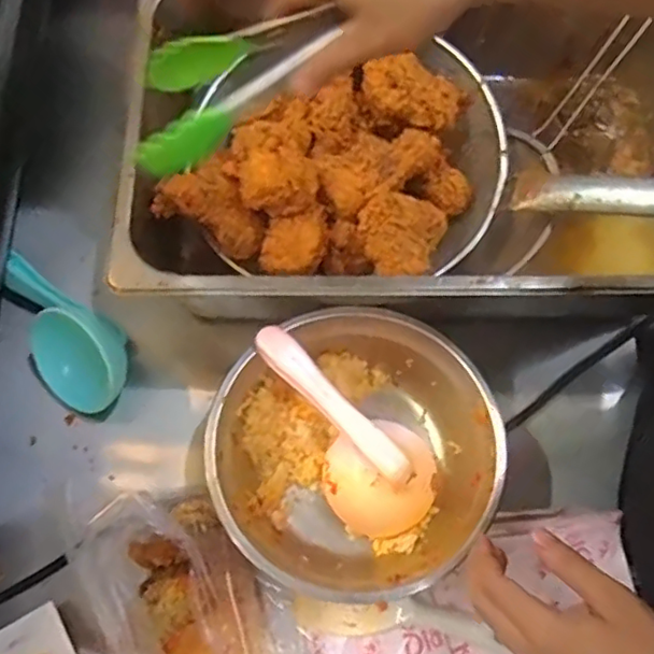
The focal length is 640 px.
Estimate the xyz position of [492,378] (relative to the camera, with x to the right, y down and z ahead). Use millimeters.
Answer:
(196, 61, 761)

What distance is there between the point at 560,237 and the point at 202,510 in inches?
16.80

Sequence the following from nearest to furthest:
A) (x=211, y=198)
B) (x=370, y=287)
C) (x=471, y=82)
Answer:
1. (x=370, y=287)
2. (x=211, y=198)
3. (x=471, y=82)

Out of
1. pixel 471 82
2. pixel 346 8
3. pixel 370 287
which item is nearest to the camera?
pixel 346 8

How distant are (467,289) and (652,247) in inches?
9.75

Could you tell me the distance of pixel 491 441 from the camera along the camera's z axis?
0.515 metres

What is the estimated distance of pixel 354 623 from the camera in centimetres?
52.8

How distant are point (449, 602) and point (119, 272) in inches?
14.93

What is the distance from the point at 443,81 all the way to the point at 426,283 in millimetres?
231

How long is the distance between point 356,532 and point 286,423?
111 mm

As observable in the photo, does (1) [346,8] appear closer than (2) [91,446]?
Yes

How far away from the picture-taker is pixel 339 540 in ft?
1.796

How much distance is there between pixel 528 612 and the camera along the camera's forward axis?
15.37 inches

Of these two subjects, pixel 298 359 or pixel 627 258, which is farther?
pixel 627 258

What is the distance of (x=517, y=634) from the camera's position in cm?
39.6

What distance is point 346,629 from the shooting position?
0.528 m

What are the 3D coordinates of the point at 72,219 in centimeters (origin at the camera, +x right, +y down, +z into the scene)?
(-38.8, -16.3, 97.9)

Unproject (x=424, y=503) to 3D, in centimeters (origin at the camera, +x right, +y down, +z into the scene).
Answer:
(7.9, 14.4, 52.1)

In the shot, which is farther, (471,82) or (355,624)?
(471,82)

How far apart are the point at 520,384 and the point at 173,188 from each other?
45.0 cm

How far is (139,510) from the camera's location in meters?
0.476

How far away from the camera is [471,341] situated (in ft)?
2.495

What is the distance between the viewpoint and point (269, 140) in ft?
1.826
